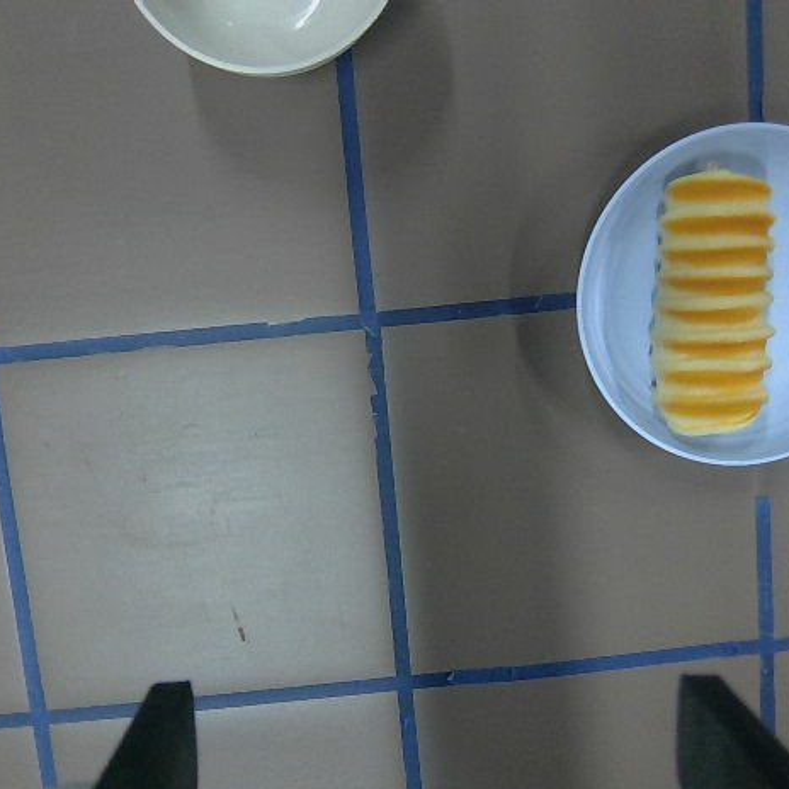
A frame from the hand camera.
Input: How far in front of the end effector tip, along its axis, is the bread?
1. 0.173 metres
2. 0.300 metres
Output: 2
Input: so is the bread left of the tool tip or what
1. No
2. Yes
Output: 1
